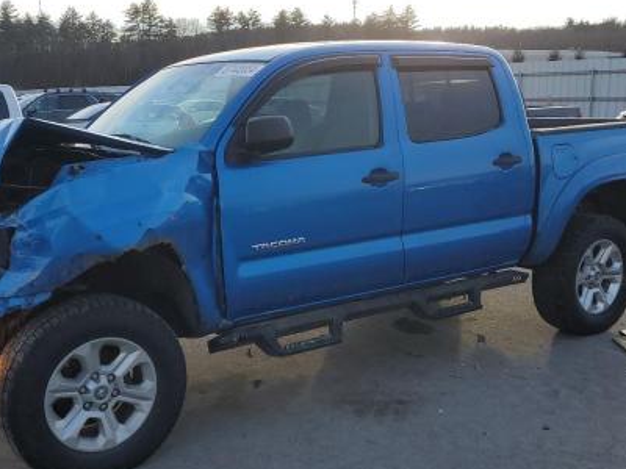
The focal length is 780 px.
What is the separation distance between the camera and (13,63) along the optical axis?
62756 millimetres

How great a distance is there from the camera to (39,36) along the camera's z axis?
68998 millimetres

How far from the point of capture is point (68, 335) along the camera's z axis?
3.35 metres

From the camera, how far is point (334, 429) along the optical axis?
4151mm

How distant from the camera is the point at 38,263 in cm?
325

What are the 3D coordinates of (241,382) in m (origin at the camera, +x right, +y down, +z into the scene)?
(-0.45, 0.93, 4.84)

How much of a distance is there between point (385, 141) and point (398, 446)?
5.39 feet

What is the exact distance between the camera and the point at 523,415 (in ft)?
14.2

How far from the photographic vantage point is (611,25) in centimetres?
7688

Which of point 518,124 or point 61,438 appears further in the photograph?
point 518,124

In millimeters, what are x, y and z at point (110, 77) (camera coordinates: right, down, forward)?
(-15638, -12127, 59237)

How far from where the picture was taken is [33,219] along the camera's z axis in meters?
3.26

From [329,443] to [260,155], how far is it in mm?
1517

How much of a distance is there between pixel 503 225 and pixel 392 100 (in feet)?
3.70

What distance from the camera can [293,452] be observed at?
3.89 m

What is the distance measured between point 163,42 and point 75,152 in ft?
222

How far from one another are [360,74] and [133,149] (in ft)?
4.68

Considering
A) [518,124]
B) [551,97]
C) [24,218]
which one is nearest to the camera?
[24,218]

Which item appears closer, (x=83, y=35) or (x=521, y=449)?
(x=521, y=449)

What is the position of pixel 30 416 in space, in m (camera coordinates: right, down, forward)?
(-1.23, 0.79, 3.28)

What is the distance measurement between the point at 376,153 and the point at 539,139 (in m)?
1.38

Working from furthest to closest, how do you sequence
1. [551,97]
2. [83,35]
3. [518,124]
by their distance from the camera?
[83,35]
[551,97]
[518,124]

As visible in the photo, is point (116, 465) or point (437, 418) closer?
point (116, 465)
